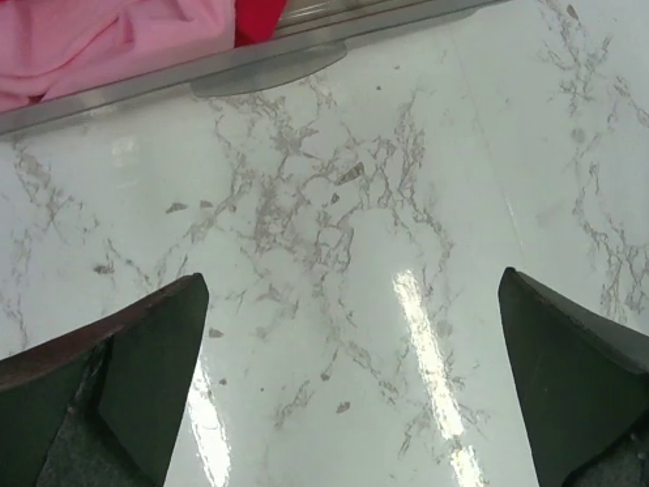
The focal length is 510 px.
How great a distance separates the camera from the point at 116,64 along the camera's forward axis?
293 mm

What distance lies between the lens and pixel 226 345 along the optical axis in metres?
0.362

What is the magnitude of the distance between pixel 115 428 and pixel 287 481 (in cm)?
29.4

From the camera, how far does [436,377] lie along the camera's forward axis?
378 millimetres

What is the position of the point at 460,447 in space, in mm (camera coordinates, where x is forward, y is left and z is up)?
(377, -101, -151)

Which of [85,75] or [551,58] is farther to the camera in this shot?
[551,58]

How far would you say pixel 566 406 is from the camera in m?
0.102

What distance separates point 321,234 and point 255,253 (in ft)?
0.162

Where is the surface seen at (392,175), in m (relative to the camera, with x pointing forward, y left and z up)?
(0.382, -0.051, 0.051)

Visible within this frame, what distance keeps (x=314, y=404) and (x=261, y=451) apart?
4.7 centimetres

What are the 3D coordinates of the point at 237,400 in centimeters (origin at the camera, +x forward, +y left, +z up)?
(36.1, 6.0, -10.8)

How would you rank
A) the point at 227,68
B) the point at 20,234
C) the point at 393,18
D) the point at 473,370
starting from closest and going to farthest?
the point at 227,68 → the point at 393,18 → the point at 20,234 → the point at 473,370

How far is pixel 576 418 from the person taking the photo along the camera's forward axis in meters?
0.098

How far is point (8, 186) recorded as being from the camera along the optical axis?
0.351 metres

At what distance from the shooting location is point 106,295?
1.164 ft

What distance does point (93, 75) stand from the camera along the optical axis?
11.63 inches

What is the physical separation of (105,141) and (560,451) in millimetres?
344

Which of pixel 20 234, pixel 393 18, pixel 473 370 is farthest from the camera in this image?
pixel 473 370

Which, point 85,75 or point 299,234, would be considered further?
point 299,234

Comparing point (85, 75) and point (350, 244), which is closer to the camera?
point (85, 75)

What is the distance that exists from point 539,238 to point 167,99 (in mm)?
299

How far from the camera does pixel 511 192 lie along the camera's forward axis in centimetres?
39.3

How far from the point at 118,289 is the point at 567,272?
1.097ft
